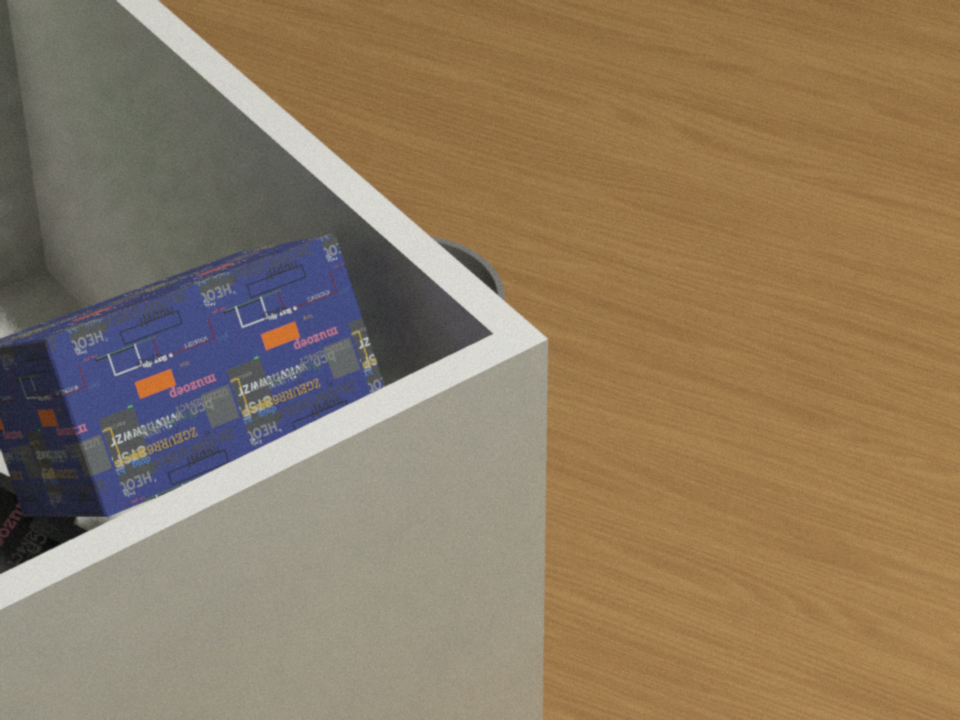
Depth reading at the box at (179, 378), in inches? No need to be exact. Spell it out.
thirty-seven inches
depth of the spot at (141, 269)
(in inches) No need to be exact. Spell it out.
forty-eight inches
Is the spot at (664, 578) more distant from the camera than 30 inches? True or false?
true
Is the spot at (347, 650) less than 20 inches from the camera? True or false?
false
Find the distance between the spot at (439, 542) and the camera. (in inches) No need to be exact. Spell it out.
thirty-nine inches
